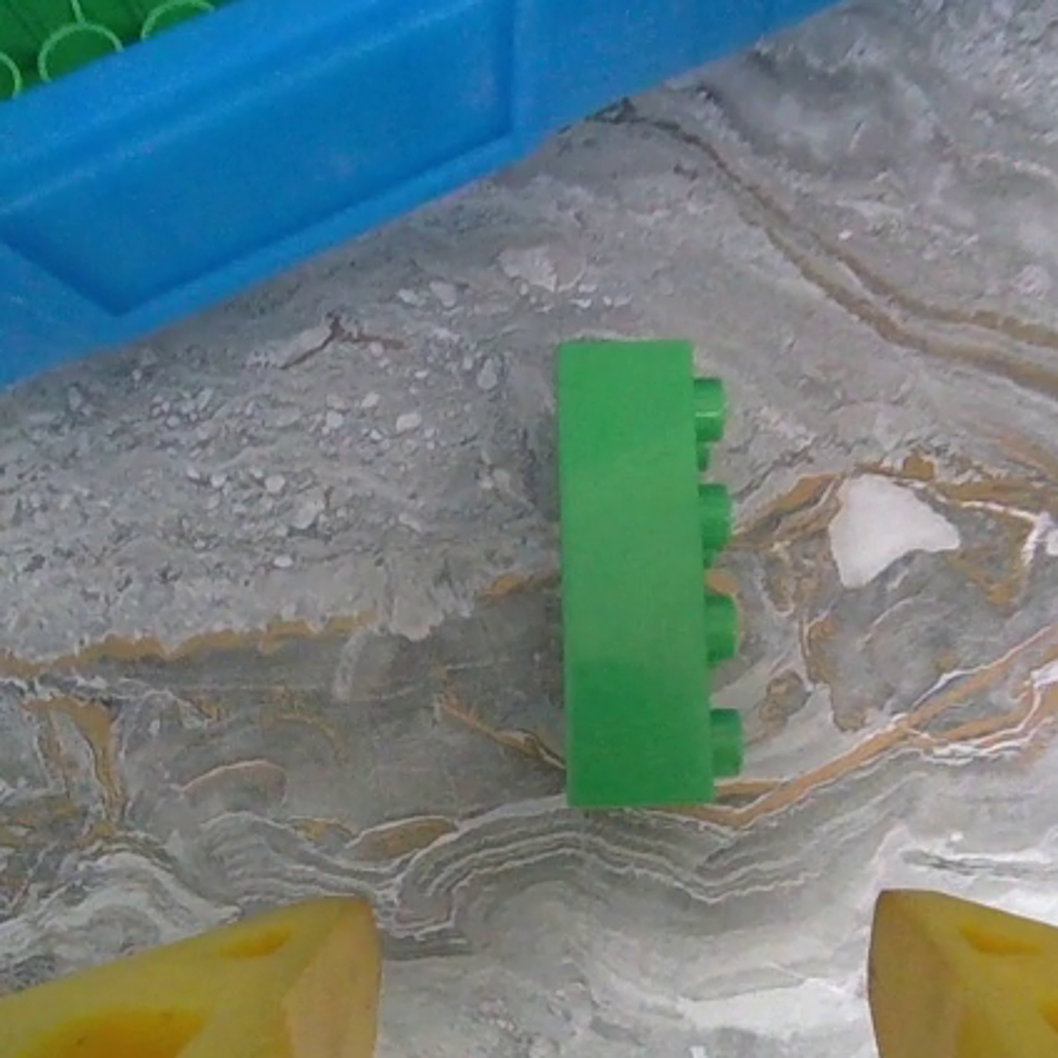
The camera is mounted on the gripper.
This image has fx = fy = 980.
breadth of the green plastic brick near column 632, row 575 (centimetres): 1.9
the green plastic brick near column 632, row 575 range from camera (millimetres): 131
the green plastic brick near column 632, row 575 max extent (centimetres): 6.4
